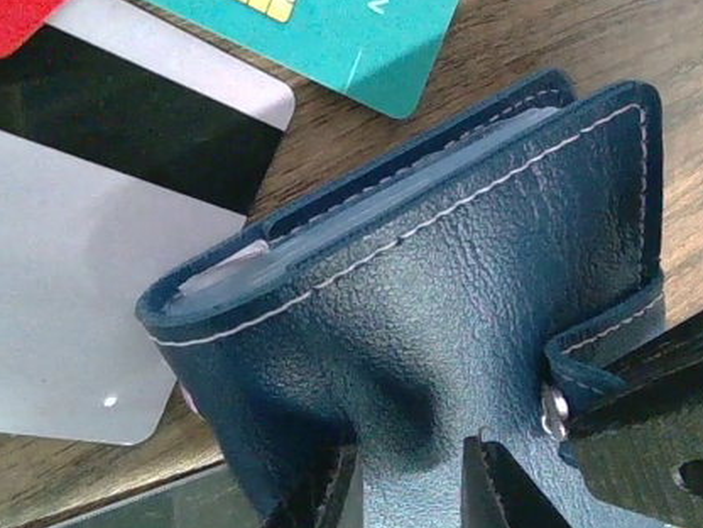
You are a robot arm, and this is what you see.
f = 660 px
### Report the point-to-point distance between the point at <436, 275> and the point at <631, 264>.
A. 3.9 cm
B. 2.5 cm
A

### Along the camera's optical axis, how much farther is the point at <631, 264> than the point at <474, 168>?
2.1 cm

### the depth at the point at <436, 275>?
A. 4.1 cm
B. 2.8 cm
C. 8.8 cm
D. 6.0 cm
C

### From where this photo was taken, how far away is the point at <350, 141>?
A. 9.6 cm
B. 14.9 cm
A

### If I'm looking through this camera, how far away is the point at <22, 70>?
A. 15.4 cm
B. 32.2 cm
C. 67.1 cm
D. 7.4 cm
D

